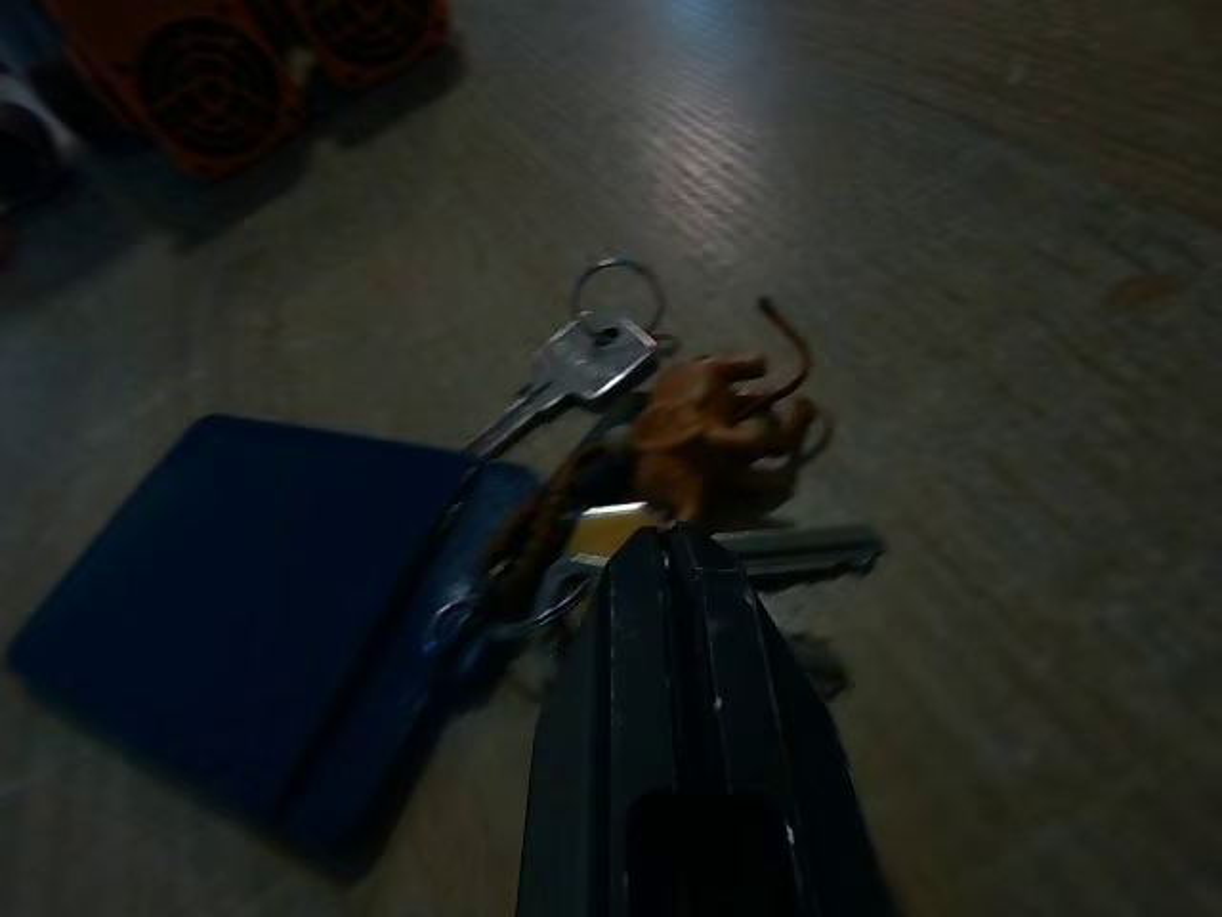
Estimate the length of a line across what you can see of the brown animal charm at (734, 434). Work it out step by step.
True size ≈ 2.8 cm
Edges: (683, 363), (776, 492)
Size in pixels = √((776 - 683)² + (492 - 363)²) = 159 px
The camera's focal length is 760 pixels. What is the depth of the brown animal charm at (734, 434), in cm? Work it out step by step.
Depth = focal length × true size / size in pixels = 760 × 2.8 / 159 = 13.4 cm
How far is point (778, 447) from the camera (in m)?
0.132
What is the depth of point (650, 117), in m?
0.232
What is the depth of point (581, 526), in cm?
13.0
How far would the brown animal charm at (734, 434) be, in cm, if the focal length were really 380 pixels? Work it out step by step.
Depth = focal length × true size / size in pixels = 380 × 2.8 / 159 = 6.7 cm
